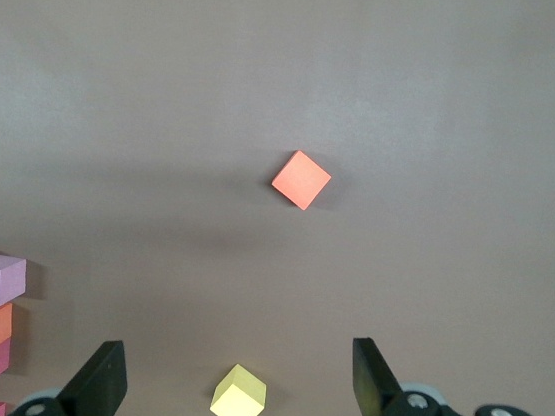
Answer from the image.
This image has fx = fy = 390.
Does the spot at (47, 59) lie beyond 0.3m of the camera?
yep
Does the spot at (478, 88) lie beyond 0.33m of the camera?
yep
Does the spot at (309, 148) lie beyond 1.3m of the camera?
nope
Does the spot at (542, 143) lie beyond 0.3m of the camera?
yep
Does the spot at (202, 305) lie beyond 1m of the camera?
nope
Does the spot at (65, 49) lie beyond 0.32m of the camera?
yep
